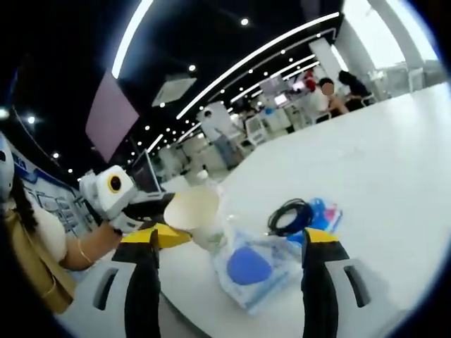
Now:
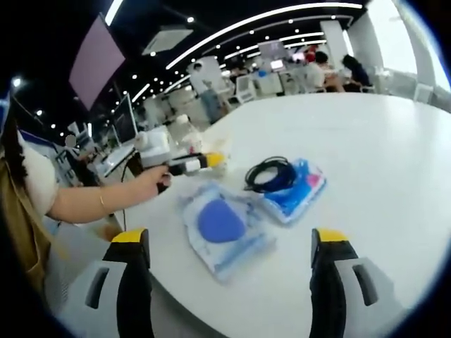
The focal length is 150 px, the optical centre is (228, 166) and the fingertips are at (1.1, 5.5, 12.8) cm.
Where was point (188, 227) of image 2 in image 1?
[219, 273]
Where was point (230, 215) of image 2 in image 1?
[256, 258]
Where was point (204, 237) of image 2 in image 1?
[234, 281]
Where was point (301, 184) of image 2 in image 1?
[319, 220]
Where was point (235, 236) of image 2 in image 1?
[262, 277]
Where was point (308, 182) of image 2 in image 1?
[326, 217]
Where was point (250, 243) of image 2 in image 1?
[277, 281]
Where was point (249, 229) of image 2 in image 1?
[275, 269]
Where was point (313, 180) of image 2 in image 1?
[329, 214]
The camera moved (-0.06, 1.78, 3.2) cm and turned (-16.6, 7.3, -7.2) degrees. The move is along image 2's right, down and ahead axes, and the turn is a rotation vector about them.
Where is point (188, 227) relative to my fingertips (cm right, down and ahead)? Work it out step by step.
In image 1: (219, 273)
Lens distortion: too large to triangulate
Depth by eye ≈ 26.7 cm
Right of the camera ≈ -7.8 cm
Down from the camera ≈ 11.9 cm
Offset = (right, down, depth) − fingertips = (-7.8, 11.9, 26.7) − (1.1, 5.5, 12.8) = (-8.9, 6.4, 13.9) cm
Between the fingers? no
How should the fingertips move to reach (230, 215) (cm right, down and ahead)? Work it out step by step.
In image 1: (256, 258)
Lens distortion: too large to triangulate
Depth by eye ≈ 26.5 cm
Right of the camera ≈ 0.3 cm
Down from the camera ≈ 9.0 cm
Offset = (right, down, depth) − fingertips = (0.3, 9.0, 26.5) − (1.1, 5.5, 12.8) = (-0.8, 3.5, 13.7) cm
Between the fingers? no
